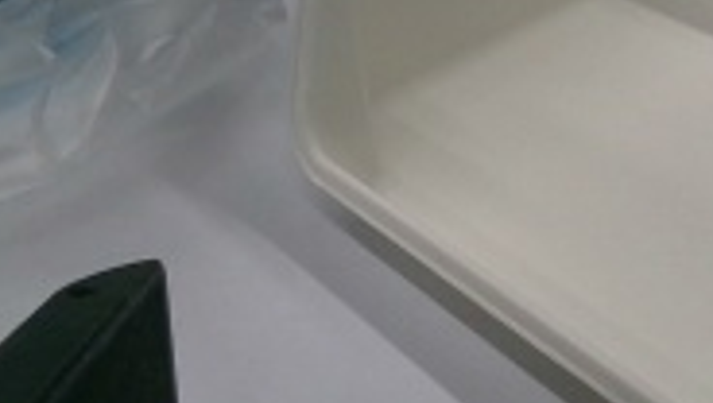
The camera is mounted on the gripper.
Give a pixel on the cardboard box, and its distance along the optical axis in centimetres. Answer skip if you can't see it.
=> skip
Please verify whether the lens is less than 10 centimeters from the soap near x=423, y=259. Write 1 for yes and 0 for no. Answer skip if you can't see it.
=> skip
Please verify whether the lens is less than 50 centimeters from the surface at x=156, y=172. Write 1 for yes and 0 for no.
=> 1
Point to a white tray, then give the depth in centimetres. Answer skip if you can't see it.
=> x=528, y=304, 18 centimeters
